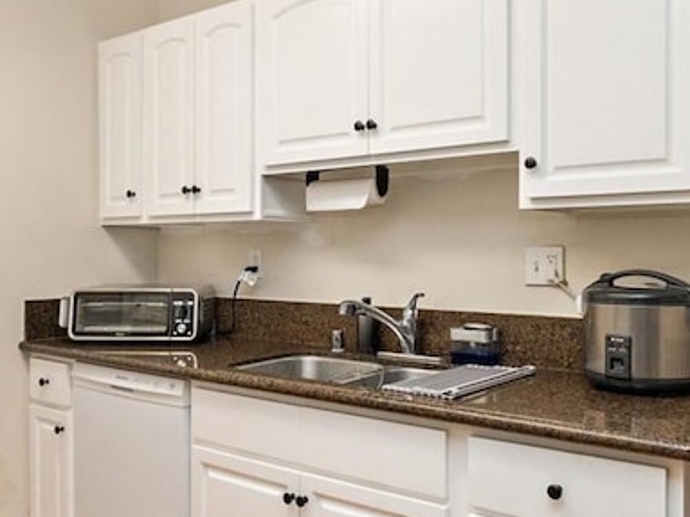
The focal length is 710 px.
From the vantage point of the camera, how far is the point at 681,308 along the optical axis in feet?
5.23

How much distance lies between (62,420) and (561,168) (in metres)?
1.90

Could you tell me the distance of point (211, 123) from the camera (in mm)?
2474

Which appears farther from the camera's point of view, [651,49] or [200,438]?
[200,438]

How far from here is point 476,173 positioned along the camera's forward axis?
2237 mm

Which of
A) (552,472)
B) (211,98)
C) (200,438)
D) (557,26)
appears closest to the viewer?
(552,472)

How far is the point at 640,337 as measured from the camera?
5.25ft

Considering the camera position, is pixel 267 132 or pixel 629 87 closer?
pixel 629 87

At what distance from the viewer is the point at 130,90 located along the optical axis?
2762 mm

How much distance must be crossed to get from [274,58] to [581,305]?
121 cm

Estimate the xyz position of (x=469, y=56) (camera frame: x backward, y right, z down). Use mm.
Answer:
(-1879, 321, -522)

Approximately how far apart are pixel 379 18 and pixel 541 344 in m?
1.05

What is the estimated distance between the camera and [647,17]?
5.35 ft

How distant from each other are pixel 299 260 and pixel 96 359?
0.82m

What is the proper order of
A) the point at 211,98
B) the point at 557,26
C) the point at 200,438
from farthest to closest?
the point at 211,98 → the point at 200,438 → the point at 557,26

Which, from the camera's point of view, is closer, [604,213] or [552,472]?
[552,472]

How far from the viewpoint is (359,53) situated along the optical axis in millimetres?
2087

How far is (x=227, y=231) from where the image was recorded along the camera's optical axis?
292cm

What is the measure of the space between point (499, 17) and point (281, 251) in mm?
1245

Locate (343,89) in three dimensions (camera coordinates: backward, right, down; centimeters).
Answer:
(-212, -1, -50)

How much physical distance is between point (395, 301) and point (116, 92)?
1404 mm

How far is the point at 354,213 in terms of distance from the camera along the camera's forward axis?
2.53m

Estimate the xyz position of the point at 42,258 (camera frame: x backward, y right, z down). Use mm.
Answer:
(-2720, -1176, 1)
